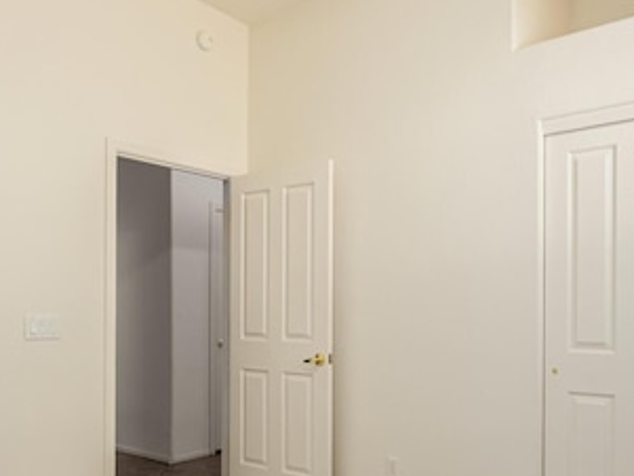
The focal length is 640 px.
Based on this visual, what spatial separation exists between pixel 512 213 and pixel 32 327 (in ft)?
7.87

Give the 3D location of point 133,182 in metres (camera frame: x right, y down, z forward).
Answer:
(-1.49, -0.44, 5.59)

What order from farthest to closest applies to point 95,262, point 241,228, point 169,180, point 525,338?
point 169,180 > point 241,228 > point 95,262 > point 525,338

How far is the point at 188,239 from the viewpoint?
209 inches

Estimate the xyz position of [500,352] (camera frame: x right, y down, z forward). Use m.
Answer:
(0.90, 0.56, 3.02)

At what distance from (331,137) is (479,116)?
3.22 ft

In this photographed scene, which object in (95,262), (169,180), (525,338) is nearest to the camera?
(525,338)

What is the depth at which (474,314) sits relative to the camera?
313cm

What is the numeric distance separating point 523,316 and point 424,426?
82 cm

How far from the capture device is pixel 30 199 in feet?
10.9

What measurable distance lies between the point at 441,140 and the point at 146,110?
1.69 metres

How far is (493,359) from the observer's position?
3.04 meters

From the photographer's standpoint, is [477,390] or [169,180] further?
[169,180]

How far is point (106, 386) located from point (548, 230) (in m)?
2.44

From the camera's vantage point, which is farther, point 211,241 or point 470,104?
point 211,241

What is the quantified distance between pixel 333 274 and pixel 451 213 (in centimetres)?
85

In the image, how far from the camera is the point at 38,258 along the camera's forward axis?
3.32 m

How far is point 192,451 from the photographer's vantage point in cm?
521

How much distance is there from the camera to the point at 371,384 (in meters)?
3.55

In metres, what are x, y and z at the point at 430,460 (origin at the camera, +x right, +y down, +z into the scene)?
(0.60, 1.17, 3.23)

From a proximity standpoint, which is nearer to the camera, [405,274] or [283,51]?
[405,274]

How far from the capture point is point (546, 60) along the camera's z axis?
3.01 m

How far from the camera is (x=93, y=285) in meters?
3.52
